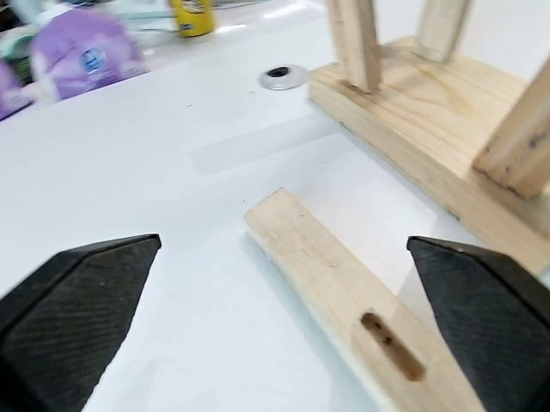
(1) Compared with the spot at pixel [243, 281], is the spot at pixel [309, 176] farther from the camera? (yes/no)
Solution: yes
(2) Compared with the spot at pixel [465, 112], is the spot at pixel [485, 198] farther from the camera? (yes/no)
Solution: no
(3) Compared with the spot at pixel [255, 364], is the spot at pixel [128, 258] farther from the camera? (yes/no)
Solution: no
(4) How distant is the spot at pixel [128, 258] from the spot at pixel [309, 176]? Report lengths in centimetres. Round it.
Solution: The actual distance between the spot at pixel [309, 176] and the spot at pixel [128, 258] is close to 15 cm.
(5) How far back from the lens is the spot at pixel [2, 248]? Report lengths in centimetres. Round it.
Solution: The spot at pixel [2, 248] is at a depth of 19 cm.
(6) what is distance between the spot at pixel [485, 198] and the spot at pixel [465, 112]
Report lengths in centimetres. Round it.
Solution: A straight line from the spot at pixel [485, 198] to the spot at pixel [465, 112] would be 9 cm long.
